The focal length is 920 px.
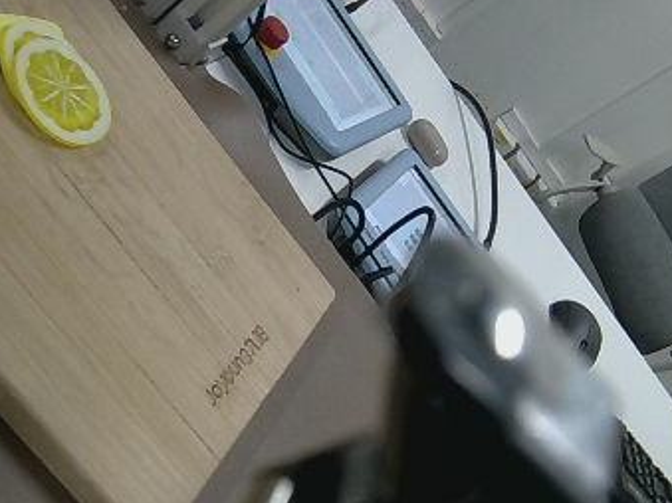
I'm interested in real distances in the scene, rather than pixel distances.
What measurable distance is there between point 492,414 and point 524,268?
39.33 inches

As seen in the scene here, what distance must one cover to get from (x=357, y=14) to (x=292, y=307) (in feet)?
2.252

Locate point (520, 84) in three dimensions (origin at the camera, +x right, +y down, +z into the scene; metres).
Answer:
(0.482, -0.438, 2.476)

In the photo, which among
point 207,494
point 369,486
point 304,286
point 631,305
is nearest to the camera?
point 369,486

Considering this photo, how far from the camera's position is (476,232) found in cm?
109.2

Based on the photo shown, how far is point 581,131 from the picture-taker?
8.060 feet

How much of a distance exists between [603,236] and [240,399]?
1930mm

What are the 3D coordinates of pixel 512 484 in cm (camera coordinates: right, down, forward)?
(3.2, 4.2, 16.4)

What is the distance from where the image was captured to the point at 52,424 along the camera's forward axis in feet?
1.195

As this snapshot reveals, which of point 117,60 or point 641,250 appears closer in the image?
point 117,60

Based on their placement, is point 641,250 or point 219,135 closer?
point 219,135

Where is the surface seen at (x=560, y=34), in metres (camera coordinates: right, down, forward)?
(0.565, -0.547, 2.400)

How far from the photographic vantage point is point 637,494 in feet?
3.280

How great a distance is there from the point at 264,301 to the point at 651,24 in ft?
6.736

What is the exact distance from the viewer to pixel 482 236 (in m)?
1.106

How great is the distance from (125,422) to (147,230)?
0.367 ft

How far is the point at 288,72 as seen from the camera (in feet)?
2.819

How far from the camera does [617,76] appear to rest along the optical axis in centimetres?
238.0

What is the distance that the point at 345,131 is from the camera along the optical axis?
34.87 inches

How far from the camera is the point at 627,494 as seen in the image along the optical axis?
98.8 cm

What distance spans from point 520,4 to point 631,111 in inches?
15.42

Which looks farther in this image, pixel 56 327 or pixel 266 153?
pixel 266 153

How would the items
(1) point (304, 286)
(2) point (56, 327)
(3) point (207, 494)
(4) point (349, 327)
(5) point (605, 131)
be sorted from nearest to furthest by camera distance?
1. (2) point (56, 327)
2. (3) point (207, 494)
3. (1) point (304, 286)
4. (4) point (349, 327)
5. (5) point (605, 131)
